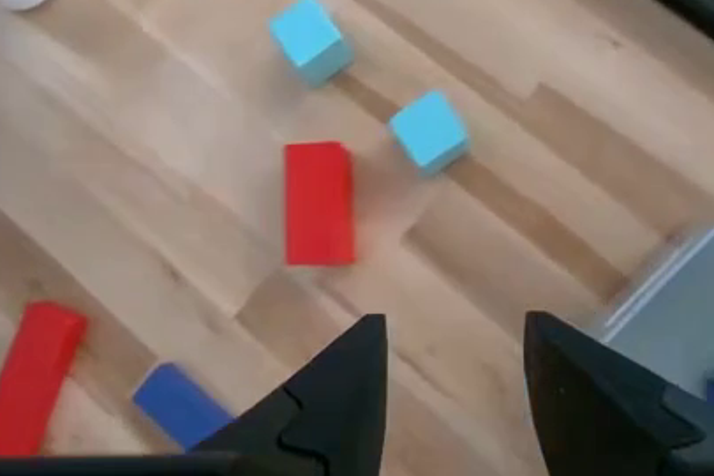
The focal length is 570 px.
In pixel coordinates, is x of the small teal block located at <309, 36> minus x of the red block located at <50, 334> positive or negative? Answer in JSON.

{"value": "positive"}

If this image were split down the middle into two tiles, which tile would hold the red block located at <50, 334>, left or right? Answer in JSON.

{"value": "left"}

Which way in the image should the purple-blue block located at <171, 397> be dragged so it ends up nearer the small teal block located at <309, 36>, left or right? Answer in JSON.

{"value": "right"}

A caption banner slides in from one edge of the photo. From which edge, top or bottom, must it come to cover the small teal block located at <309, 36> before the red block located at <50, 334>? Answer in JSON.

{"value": "top"}

